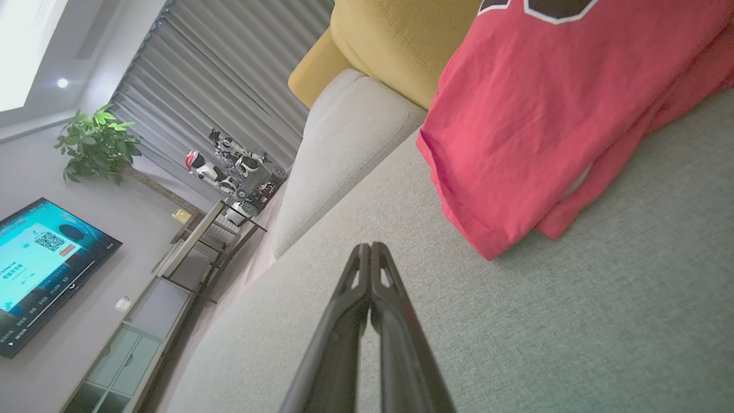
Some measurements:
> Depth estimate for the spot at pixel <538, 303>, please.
16 cm
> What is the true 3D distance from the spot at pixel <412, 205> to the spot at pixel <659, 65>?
20 cm
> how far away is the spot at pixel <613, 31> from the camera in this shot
16 cm
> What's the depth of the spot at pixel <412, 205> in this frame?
30 cm
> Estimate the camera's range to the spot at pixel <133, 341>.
201 cm
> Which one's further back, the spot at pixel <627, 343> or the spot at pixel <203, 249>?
the spot at pixel <203, 249>
